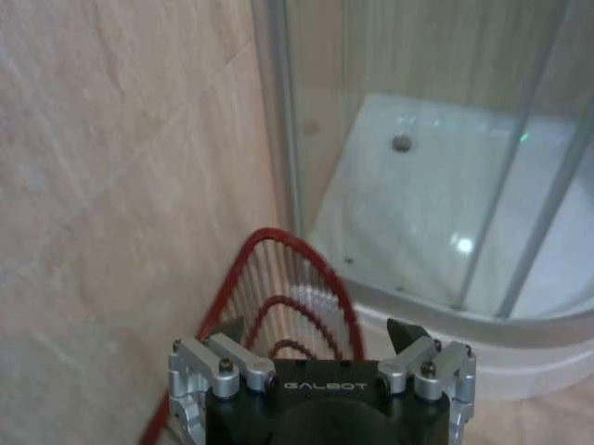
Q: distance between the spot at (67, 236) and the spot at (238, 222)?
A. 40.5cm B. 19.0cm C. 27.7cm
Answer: C
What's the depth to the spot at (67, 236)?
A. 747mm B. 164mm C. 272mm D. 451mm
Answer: C
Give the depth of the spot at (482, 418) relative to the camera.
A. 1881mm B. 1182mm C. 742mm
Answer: C
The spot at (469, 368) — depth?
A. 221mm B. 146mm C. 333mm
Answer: B
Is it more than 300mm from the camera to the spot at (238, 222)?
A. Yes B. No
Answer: A
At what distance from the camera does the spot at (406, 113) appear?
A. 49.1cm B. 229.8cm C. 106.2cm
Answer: A
